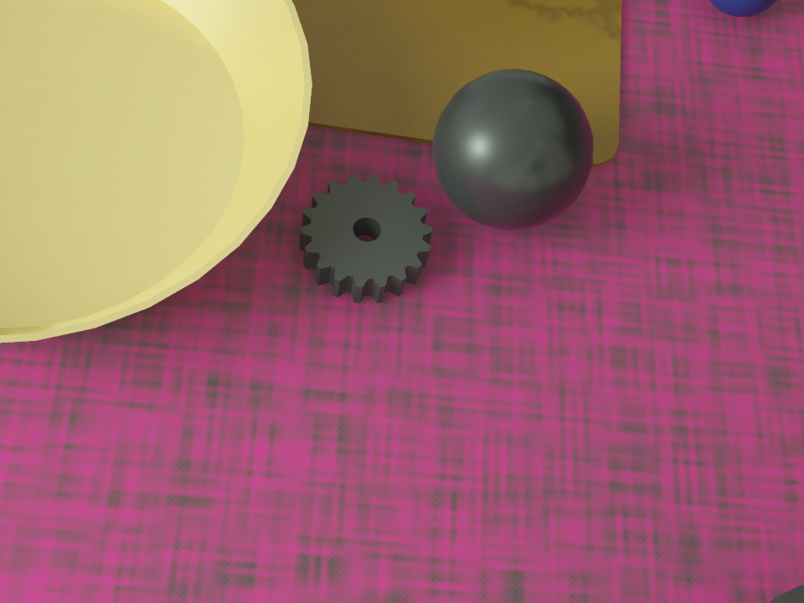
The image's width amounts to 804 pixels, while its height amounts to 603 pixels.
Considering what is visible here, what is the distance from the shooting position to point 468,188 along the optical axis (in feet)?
1.719

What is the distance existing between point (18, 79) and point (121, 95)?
45 millimetres

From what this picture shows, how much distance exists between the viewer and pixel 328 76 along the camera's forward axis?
1.946ft

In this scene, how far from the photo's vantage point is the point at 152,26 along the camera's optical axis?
590mm

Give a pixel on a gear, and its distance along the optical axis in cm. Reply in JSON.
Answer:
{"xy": [357, 256], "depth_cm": 53.7}

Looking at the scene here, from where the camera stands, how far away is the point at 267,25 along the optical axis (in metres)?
0.562

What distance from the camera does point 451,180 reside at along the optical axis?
0.529 metres

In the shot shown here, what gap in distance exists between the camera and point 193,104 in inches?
22.54

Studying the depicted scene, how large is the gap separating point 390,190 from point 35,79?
0.534ft

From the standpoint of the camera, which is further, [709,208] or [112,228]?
[709,208]

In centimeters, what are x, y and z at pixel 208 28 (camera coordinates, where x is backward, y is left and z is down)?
(-58.8, 8.7, -12.2)

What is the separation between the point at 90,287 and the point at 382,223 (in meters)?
0.122

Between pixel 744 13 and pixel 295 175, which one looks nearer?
pixel 295 175

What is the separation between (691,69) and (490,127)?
15.6cm

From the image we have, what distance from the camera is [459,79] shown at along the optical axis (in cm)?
60.1

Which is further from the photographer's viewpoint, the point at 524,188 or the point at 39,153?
the point at 39,153

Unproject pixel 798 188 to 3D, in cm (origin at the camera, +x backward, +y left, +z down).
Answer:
(-59.7, -18.1, -5.2)

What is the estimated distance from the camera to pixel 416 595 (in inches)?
19.22
